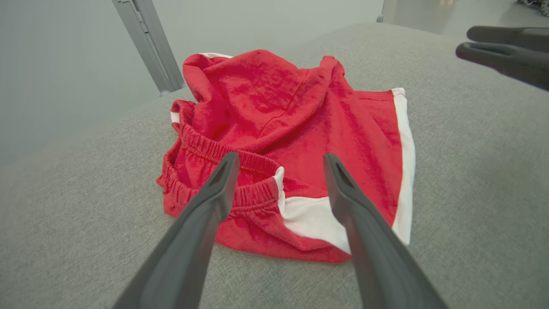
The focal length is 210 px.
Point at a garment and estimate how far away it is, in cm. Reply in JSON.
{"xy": [274, 99], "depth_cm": 21.9}
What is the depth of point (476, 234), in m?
0.155
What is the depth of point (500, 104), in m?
0.254
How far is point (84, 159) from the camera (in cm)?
23.6
